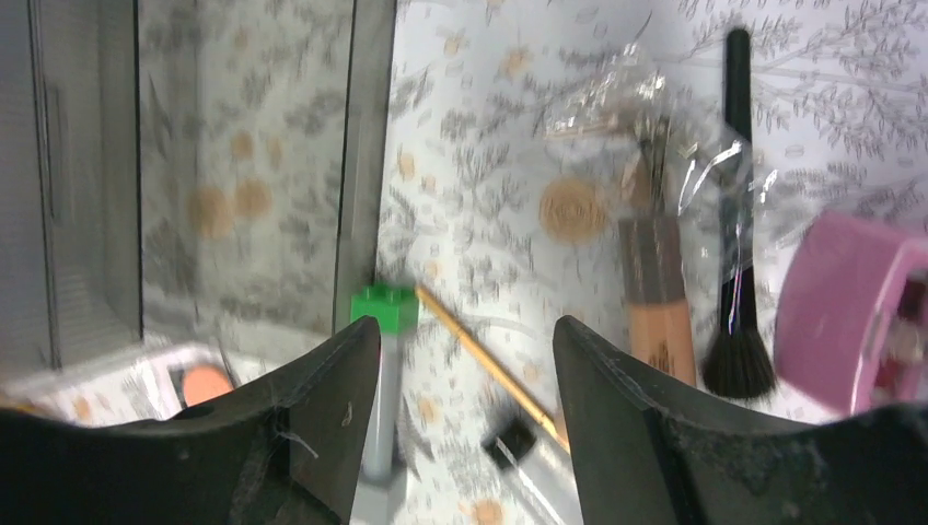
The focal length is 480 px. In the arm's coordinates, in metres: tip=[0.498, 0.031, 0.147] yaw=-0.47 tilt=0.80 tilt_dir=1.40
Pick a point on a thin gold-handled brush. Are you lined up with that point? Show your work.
Thin gold-handled brush: pixel (482, 361)
Spot straight below the gripper: (537, 270)
Error right in the picture: about -0.033 m
Error up in the picture: about -0.058 m
Picture right, in the arm's axes = (cos(yaw), sin(yaw)) = (cos(-0.47), sin(-0.47)) = (0.892, -0.453)
Picture up, in the arm's axes = (-sin(yaw), cos(yaw)) = (0.453, 0.892)
Move = error right * picture right + error up * picture up = -0.033 * (0.892, -0.453) + (-0.058) * (0.453, 0.892) = (-0.056, -0.037) m
Goal = tip + move = (0.498, 0.031) + (-0.056, -0.037) = (0.442, -0.006) m
Length of the move = sqrt((-0.056)^2 + (-0.037)^2) = 0.067 m
Lined up (within 0.02 m)? 0.067 >= 0.02, so no
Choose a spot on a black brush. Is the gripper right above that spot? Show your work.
Black brush: pixel (735, 219)
Spot straight below the gripper: (537, 270)
Error right in the picture: about 0.105 m
Error up in the picture: about 0.031 m
Picture right, in the arm's axes = (cos(yaw), sin(yaw)) = (cos(-0.47), sin(-0.47)) = (0.892, -0.453)
Picture up, in the arm's axes = (-sin(yaw), cos(yaw)) = (0.453, 0.892)
Move = error right * picture right + error up * picture up = 0.105 * (0.892, -0.453) + 0.031 * (0.453, 0.892) = (0.108, -0.020) m
Goal = tip + move = (0.498, 0.031) + (0.108, -0.020) = (0.606, 0.011) m
Length of the move = sqrt(0.108^2 + (-0.020)^2) = 0.110 m
Lined up (within 0.02 m)? 0.110 >= 0.02, so no
